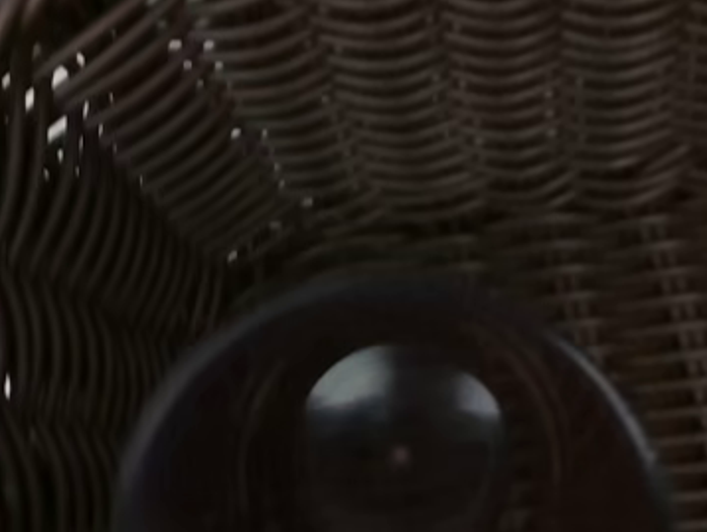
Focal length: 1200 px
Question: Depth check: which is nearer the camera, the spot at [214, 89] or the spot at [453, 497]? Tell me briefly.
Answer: I'd say the spot at [214, 89].

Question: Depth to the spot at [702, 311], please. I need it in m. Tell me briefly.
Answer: Roughly 0.284 m.

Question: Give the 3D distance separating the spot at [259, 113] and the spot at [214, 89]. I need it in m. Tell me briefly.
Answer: Just about 0.014 m.

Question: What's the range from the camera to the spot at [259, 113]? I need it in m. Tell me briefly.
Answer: It's about 0.251 m away.

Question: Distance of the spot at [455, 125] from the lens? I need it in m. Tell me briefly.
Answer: Depth: 0.261 m.

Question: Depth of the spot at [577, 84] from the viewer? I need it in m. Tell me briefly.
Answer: It's about 0.250 m away.

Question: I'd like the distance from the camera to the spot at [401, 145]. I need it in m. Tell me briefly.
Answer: Roughly 0.266 m.

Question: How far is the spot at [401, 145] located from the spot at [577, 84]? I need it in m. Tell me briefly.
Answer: About 0.040 m, straight-line.

